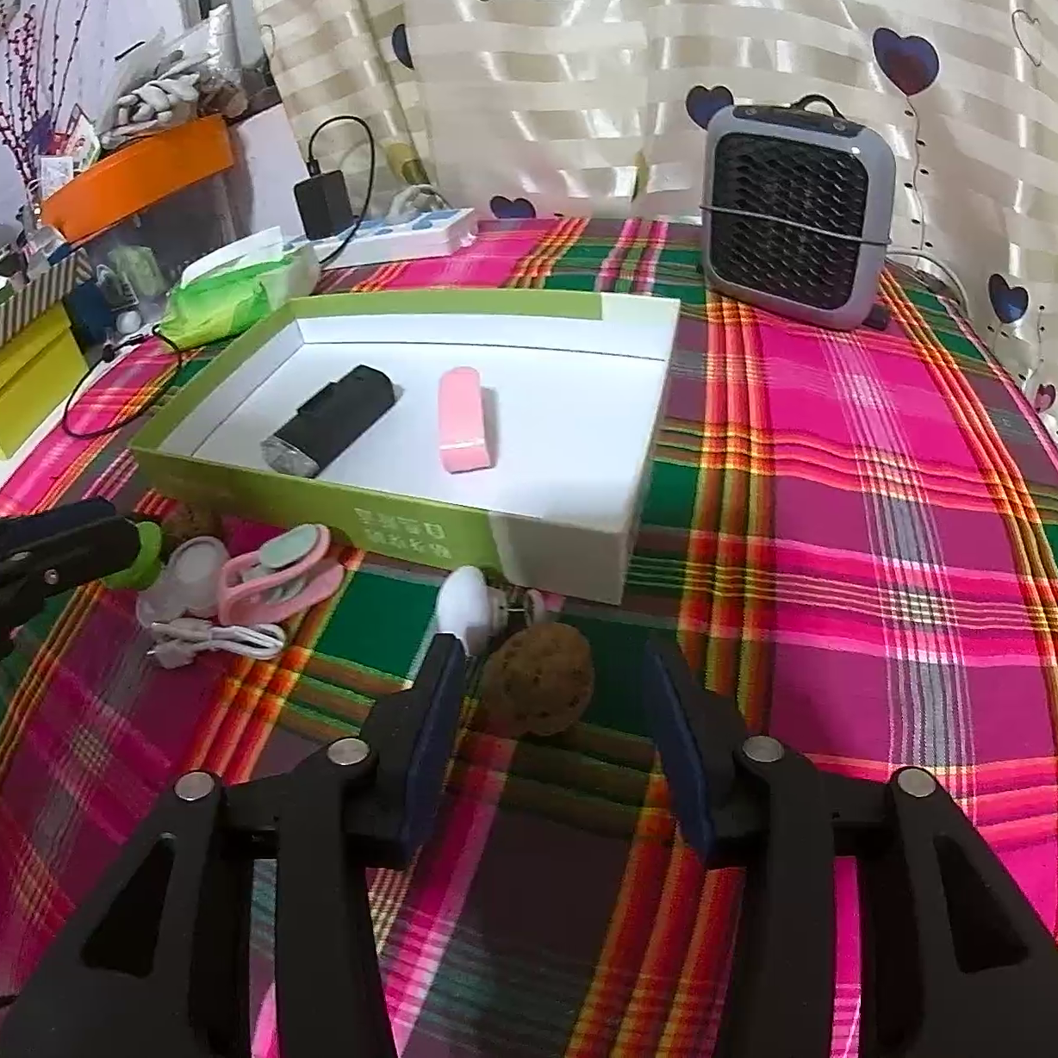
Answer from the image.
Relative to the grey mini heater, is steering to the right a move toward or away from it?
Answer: Toward.
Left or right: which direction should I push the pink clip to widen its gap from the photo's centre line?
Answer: Left.
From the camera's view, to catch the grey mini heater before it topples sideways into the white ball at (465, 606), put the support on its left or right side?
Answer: Left.
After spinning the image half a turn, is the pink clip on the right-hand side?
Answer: Yes.
